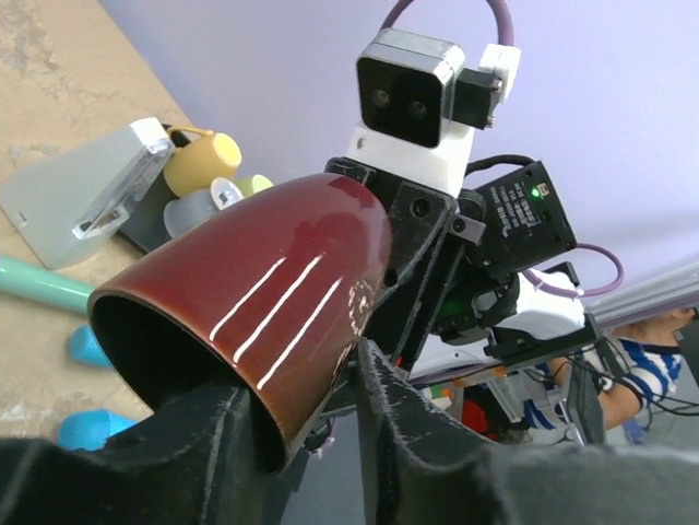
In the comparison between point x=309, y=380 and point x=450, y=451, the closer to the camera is point x=450, y=451.
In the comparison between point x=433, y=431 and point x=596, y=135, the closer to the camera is point x=433, y=431.
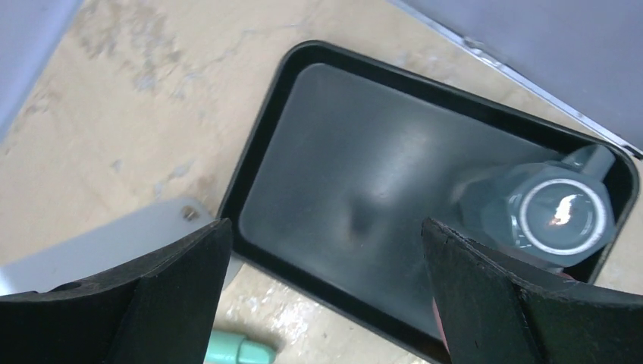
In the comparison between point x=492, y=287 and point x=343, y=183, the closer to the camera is point x=492, y=287.
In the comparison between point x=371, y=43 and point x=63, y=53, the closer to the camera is point x=371, y=43.
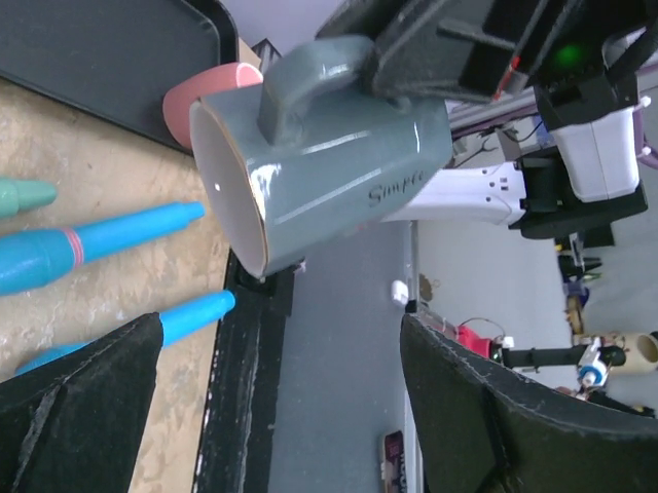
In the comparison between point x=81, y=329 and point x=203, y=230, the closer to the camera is point x=81, y=329.
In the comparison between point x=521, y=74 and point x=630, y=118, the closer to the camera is point x=521, y=74.
